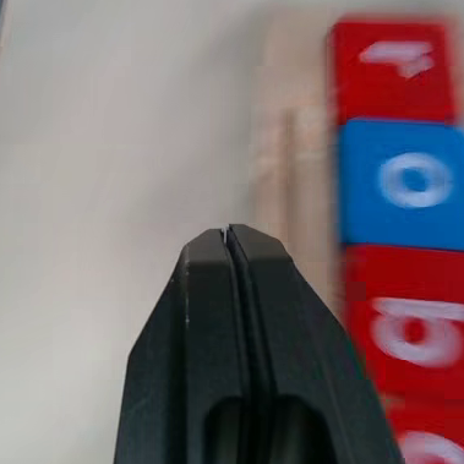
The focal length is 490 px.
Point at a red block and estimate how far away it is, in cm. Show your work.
Pixel: (414, 300)
Opposite edges: (419, 249), (419, 398)
Size in pixels = 398 - 249 = 149 px
Real size ≈ 3.2 cm
Distance from the camera = focal length * real size / size in pixels = 490 * 3.2 / 149 = 10.5 cm
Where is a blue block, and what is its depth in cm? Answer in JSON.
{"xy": [407, 194], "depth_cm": 11.5}
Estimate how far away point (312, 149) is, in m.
0.132
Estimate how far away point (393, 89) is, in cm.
12.8
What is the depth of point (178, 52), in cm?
15.3
